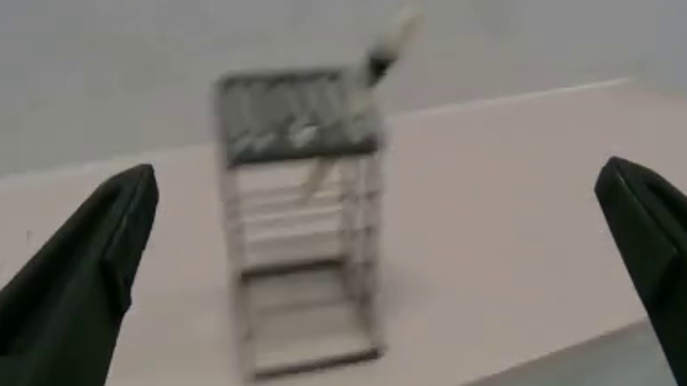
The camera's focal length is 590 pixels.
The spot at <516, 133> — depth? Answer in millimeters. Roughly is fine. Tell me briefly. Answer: Roughly 999mm from the viewpoint.
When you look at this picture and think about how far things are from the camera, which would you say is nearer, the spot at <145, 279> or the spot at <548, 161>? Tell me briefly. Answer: The spot at <145, 279>.
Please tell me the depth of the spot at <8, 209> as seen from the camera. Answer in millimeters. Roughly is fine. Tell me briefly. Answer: It's 764mm away.
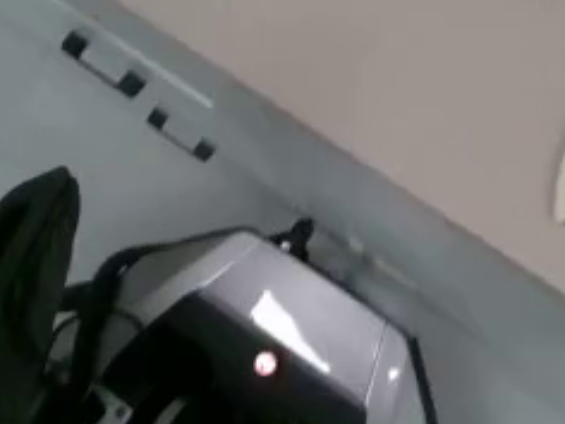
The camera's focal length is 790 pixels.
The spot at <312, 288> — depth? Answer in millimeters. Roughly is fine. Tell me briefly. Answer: Roughly 995mm from the viewpoint.
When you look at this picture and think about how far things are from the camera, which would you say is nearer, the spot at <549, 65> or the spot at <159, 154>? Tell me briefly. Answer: The spot at <549, 65>.
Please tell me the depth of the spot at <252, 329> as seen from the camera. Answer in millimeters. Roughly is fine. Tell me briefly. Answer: It's 986mm away.
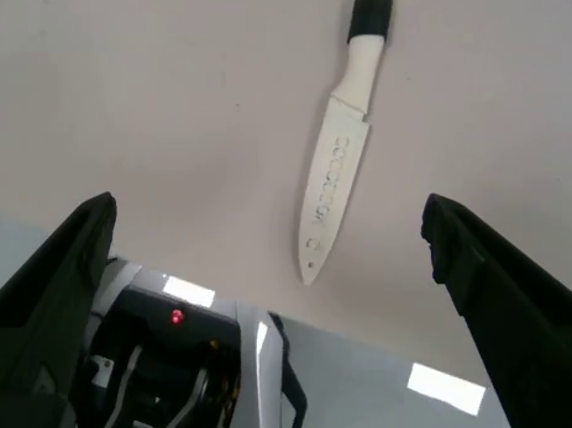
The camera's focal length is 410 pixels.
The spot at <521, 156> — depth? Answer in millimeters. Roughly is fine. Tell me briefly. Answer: Roughly 243mm from the viewpoint.
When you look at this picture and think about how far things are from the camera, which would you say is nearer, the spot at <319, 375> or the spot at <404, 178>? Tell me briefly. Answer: The spot at <404, 178>.
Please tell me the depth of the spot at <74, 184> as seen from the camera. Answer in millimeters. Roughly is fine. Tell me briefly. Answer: It's 250mm away.
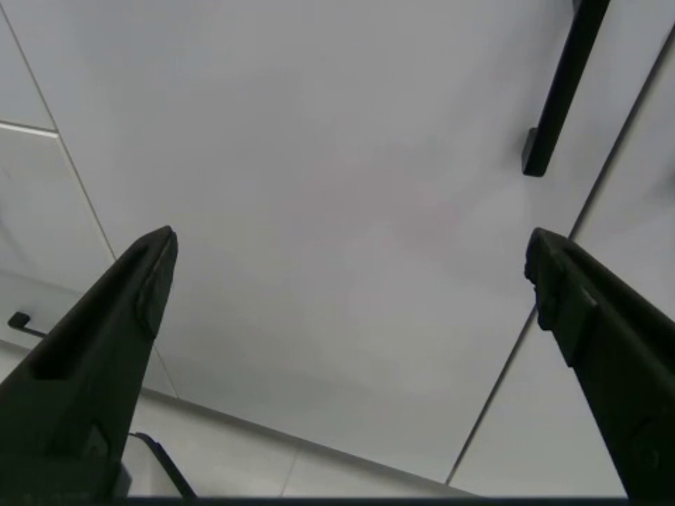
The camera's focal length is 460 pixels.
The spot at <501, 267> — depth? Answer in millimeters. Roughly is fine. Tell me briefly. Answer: Roughly 322mm from the viewpoint.
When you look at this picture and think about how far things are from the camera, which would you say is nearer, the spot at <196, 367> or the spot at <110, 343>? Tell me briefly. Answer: The spot at <110, 343>.
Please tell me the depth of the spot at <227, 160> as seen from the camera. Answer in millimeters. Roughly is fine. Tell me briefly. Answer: It's 325mm away.
